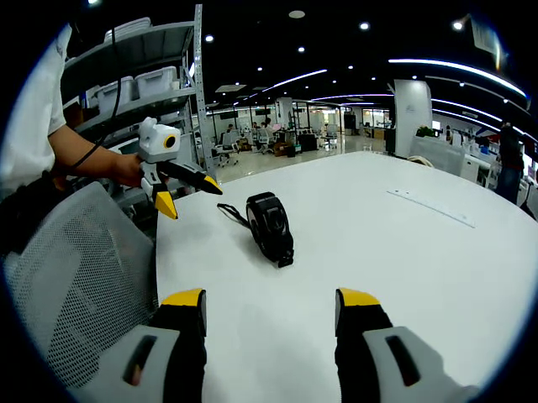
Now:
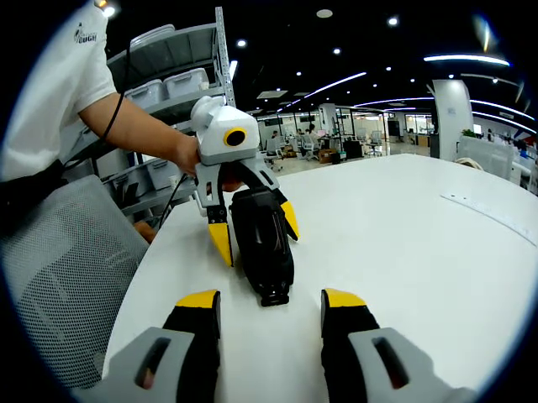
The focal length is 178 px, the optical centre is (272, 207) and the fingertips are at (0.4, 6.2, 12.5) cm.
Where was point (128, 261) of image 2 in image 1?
[138, 259]
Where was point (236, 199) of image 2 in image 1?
[253, 201]
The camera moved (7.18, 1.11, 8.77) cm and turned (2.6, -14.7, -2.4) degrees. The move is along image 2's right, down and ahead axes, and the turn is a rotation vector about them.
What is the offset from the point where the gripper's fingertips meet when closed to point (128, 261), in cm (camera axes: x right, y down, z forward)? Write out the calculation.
Same point in image 1: (138, 259)
Lens distortion: too large to triangulate
Estimated depth ~ 21.8 cm
Right of the camera ~ -24.3 cm
Down from the camera ~ 9.1 cm
Offset = (right, down, depth) - fingertips = (-24.3, 9.1, 21.8) - (0.4, 6.2, 12.5) = (-24.7, 2.9, 9.3) cm
Is that point where the fingertips would close? no
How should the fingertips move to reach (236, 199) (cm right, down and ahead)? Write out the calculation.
Same point in image 1: (253, 201)
Lens distortion: small
Corrected for the turn = (253, 201) rotated by (-2.6, 14.7, 2.4) degrees = (299, 209)
Shift in x = 299 - 236 = 63 px
Pixels from centre = 299 - 272 = 27 px
Depth = (focal length * move right - pixels from centre * move ahead) / shift = (178 * 7.18 - 27 * 8.77) / 63 = (1278.04 - 236.79) / 63 = 1041.25 / 63 = 16.5 cm
Right of the camera = (x - centre x) * depth / focal length = (236 - 272) * 16.5 / 178 = -3.3 cm
Down from the camera = (y - centre y) * depth / focal length = (199 - 207) * 16.5 / 178 = -0.7 cm
Offset = (right, down, depth) - fingertips = (-3.3, -0.7, 16.5) - (0.4, 6.2, 12.5) = (-3.7, -6.9, 4.0) cm
Is that point where the fingertips would close? no
